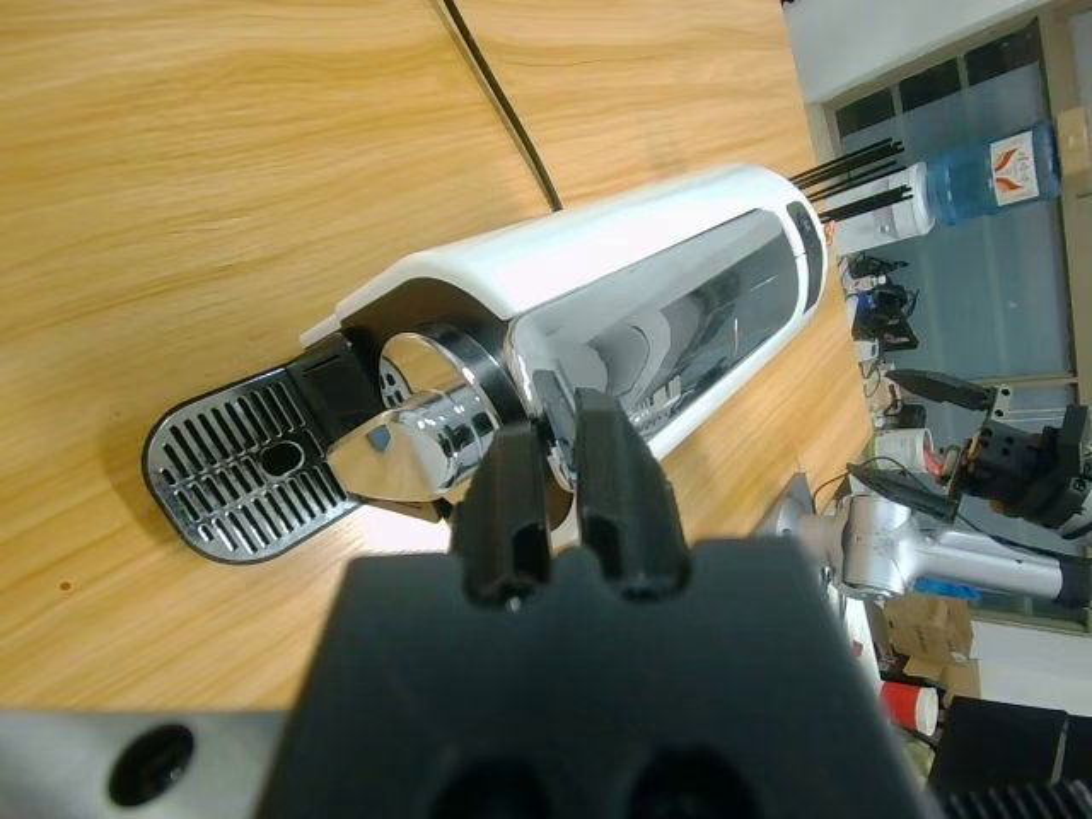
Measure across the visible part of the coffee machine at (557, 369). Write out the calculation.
True span: about 32.0 cm
Opposite edges: (149, 486), (820, 294)
Apparent span = sqrt((820 - 149)^2 + (486 - 294)^2) = 698 px
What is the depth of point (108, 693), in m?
0.229
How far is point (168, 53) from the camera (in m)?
0.249
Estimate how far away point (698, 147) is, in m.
0.583
